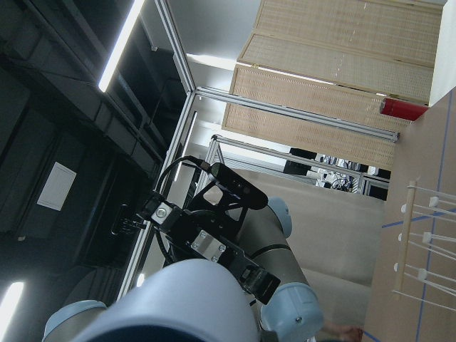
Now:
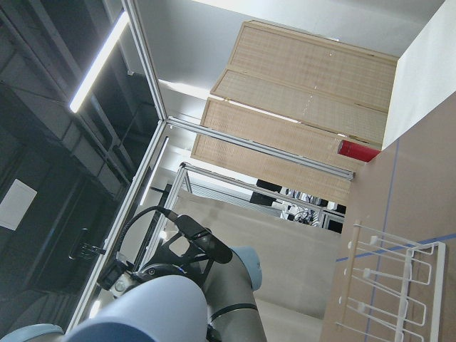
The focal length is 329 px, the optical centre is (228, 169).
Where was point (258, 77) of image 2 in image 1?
[287, 39]
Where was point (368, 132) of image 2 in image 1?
[410, 89]
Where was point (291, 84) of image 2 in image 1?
[323, 43]
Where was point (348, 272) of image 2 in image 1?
[405, 237]
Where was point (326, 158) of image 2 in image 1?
[365, 120]
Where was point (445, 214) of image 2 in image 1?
out of view
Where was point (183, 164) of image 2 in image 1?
[214, 137]
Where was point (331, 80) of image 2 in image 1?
[367, 36]
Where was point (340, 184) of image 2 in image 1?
[383, 148]
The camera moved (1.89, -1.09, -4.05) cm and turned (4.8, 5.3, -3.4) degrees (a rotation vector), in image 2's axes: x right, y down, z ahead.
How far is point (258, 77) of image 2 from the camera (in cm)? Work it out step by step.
In image 1: (287, 39)
Lens distortion: small
With the camera's turn undone = (287, 39) rotated by (-4.8, -5.3, 3.4) degrees = (261, 74)
Shift in x = 261 - 258 = 3 px, too small to triangulate
Estimated depth ≈ 222.7 cm
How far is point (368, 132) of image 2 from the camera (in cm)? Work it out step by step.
In image 1: (410, 89)
Lens distortion: small
With the camera's turn undone = (410, 89) rotated by (-4.8, -5.3, 3.4) degrees = (373, 130)
Shift in x = 373 - 368 = 5 px, too small to triangulate
Estimated depth ≈ 201.9 cm
